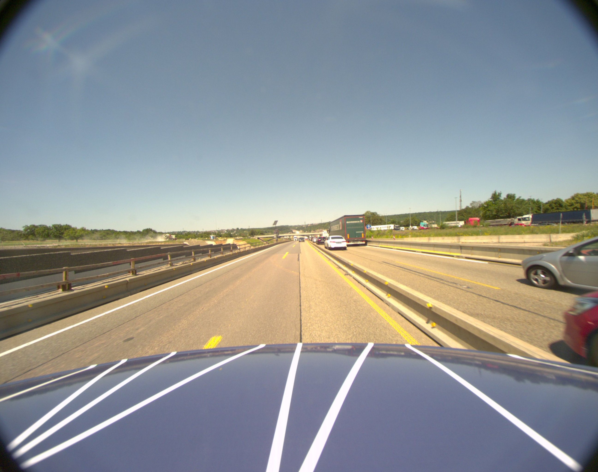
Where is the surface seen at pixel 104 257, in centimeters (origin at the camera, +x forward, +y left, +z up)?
(3712, 3464, -343)

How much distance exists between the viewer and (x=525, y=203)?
61.1 meters

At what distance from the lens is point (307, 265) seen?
458 inches

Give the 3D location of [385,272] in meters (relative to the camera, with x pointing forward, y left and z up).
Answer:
(8.92, -3.61, -1.45)

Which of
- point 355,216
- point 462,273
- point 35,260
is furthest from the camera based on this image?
point 35,260

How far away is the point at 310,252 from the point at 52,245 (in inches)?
3974

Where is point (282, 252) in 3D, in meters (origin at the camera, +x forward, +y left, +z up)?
(21.08, 1.75, -1.47)

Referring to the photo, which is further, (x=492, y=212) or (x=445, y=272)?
(x=492, y=212)

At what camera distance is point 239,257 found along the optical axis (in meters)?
18.0

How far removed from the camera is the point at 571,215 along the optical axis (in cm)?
5768

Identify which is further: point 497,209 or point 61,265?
point 497,209

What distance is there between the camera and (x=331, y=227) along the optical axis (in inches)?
1487

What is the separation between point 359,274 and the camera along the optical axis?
649 centimetres

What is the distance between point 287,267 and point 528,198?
279 feet

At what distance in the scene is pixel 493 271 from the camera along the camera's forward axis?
8140 millimetres

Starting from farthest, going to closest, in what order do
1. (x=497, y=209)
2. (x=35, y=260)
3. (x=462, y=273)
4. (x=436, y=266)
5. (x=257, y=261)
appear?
(x=497, y=209)
(x=35, y=260)
(x=257, y=261)
(x=436, y=266)
(x=462, y=273)

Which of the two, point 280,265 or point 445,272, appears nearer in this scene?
point 445,272

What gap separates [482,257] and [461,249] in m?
1.40

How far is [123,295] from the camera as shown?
6.24m

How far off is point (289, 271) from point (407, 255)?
9.72 metres

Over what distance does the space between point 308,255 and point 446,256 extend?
9402mm

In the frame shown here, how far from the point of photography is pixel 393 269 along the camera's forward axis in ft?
31.1

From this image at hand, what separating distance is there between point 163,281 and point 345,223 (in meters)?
20.8
